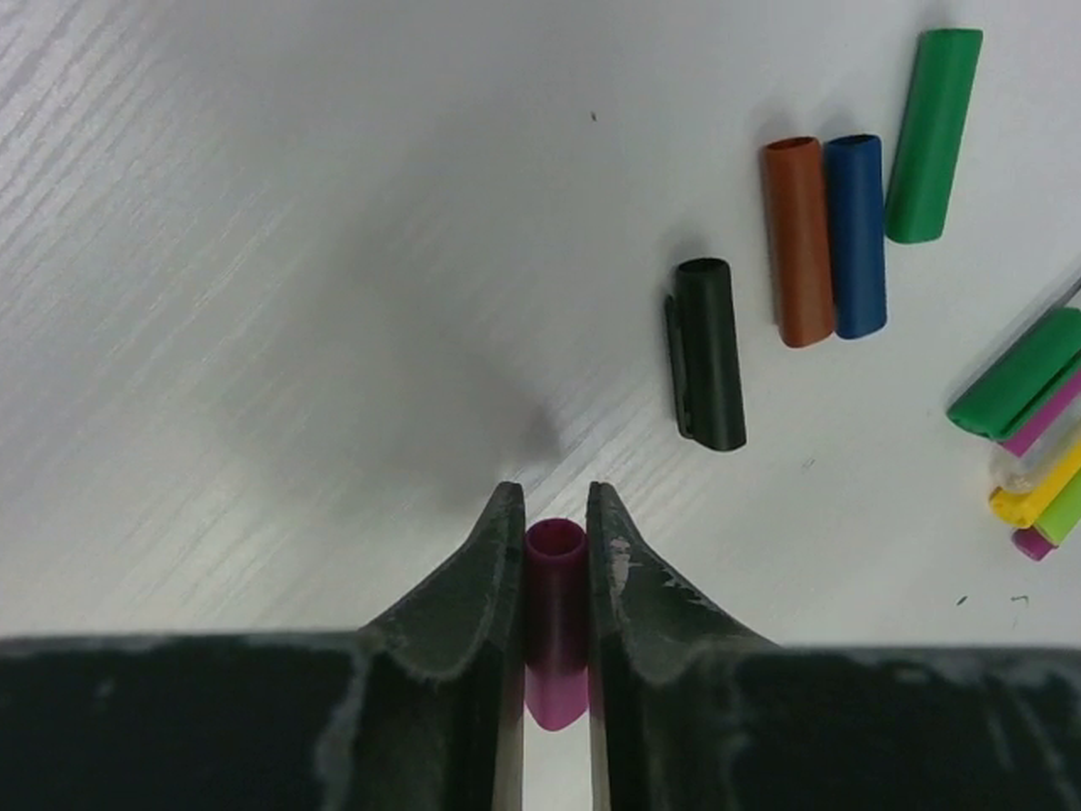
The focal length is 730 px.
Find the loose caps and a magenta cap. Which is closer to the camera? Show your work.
Loose caps: pixel (821, 237), depth ≈ 14.7 cm
Magenta cap: pixel (556, 617), depth ≈ 11.7 cm
Depths: 11.7 < 14.7
Closer: magenta cap
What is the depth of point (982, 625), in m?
0.245
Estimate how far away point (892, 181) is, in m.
0.156
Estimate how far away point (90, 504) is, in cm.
12.5
